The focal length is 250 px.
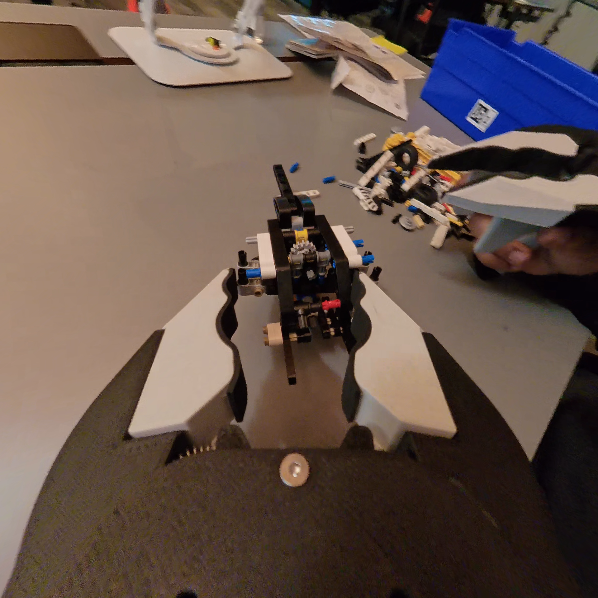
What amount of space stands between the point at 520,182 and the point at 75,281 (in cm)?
28.2

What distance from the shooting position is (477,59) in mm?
393

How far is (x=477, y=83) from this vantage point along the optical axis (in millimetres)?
405

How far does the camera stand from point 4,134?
0.219 meters

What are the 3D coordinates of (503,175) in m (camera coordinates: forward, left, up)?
(0.142, -0.116, 0.070)

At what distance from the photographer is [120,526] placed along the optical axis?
0.043 metres

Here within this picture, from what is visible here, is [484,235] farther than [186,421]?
Yes

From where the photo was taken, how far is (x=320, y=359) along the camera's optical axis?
0.587ft

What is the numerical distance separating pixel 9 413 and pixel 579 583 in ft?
1.146

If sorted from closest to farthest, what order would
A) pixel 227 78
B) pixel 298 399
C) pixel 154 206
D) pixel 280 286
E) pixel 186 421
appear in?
1. pixel 186 421
2. pixel 280 286
3. pixel 298 399
4. pixel 154 206
5. pixel 227 78

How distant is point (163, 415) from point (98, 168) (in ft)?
0.855

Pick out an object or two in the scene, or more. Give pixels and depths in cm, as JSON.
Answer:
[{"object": "grey gear", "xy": [302, 249], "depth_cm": 15.1}, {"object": "grey table", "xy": [129, 194], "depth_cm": 21.7}, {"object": "blue bin", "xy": [505, 84], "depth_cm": 37.7}]

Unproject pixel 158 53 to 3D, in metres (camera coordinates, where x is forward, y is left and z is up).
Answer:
(0.346, 0.193, 0.339)

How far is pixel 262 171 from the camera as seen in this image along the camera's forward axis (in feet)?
0.893

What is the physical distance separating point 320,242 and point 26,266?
0.196 meters

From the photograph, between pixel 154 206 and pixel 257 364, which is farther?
pixel 154 206

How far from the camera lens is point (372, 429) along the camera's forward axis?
70 millimetres

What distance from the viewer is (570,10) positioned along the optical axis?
3.209 m
